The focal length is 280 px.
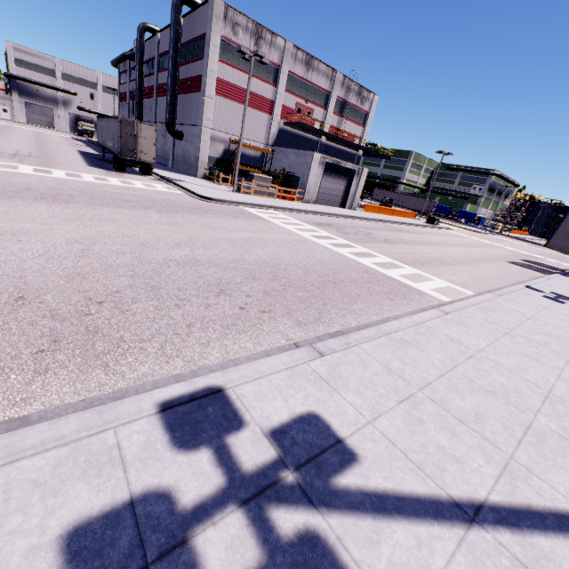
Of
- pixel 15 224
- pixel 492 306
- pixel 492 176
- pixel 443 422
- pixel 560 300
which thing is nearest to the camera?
pixel 443 422

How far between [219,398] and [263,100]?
114 ft

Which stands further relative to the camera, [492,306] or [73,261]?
[492,306]

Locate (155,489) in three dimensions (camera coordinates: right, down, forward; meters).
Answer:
(-1.09, 1.72, 2.39)

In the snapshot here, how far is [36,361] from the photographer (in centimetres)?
370

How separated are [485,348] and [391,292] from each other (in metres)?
3.49

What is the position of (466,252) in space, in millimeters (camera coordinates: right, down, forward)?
(14529, -2522, 22734)

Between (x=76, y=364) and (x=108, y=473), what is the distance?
6.39 feet

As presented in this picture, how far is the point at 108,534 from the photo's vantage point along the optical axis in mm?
2062

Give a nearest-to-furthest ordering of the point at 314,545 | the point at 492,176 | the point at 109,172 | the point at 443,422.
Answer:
the point at 314,545 < the point at 443,422 < the point at 109,172 < the point at 492,176

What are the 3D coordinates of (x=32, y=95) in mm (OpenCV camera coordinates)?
(-57364, -42998, 64750)

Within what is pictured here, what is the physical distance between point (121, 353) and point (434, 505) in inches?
167

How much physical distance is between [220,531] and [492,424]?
394cm

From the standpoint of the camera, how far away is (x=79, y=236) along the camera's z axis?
320 inches

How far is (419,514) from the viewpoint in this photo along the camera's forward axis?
2.67 m

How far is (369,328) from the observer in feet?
19.6

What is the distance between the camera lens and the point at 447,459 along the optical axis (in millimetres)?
3332

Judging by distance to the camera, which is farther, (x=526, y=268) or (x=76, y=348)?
(x=526, y=268)

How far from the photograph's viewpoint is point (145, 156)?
75.2ft

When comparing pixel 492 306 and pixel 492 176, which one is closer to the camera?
pixel 492 306

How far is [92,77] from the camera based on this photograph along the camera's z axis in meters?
69.4

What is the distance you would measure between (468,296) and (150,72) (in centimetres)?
4890

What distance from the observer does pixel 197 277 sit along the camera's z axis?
23.6 feet
